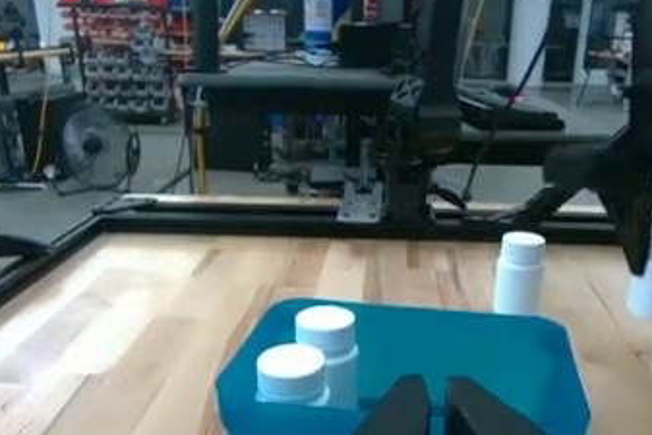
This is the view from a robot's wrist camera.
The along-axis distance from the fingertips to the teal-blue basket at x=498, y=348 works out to 28.3 centimeters.
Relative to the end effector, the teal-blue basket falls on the right.
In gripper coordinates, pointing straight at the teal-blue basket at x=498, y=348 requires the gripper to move down.
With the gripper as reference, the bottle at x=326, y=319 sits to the left.
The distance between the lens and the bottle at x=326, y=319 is 37.9 centimeters.
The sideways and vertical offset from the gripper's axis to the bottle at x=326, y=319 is 4.4 centimeters left and 8.8 centimeters down.
